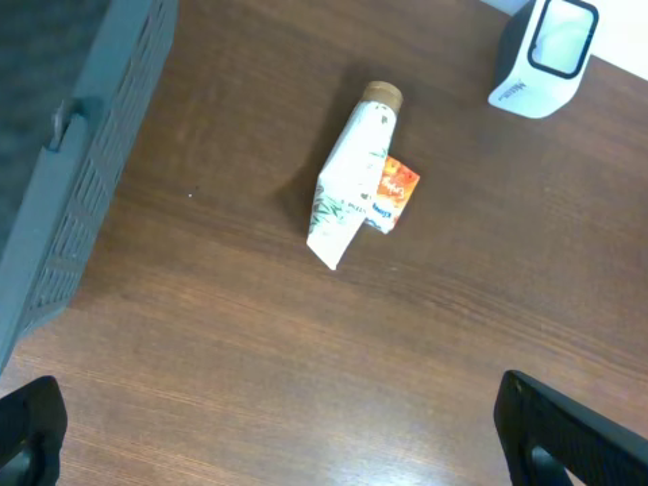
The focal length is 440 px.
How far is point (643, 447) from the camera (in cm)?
6.4
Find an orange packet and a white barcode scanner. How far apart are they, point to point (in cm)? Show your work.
Orange packet: pixel (400, 180), depth ≈ 50.2 cm
White barcode scanner: pixel (544, 49), depth ≈ 51.5 cm
Offset across the image ≈ 23.7 cm
Depth offset = 51.5 - 50.2 = 1.3 cm
Total distance = √(offset across the image² + depth offset²) = √(23.7² + 1.3²) = 23.7 cm
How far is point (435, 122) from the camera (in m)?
0.555
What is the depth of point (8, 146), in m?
0.440
